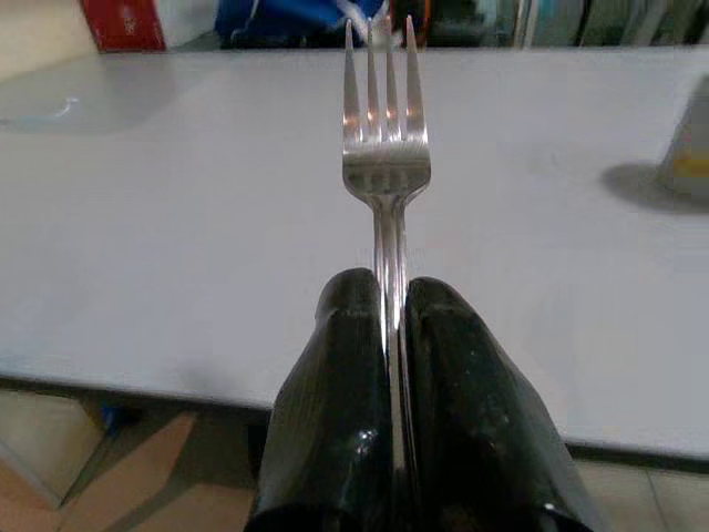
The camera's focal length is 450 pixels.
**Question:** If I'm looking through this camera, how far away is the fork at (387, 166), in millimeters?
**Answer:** 124 mm from the camera.

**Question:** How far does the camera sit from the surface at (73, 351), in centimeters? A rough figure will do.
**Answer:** 22 cm or so.

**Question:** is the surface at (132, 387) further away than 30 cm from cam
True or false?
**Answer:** False.

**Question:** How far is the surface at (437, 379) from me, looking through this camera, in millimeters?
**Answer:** It's about 65 mm away.

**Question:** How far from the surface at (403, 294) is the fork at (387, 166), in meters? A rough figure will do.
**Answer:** ~0.04 m

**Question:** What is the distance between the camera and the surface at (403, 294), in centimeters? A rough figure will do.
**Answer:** Maybe 10 cm.

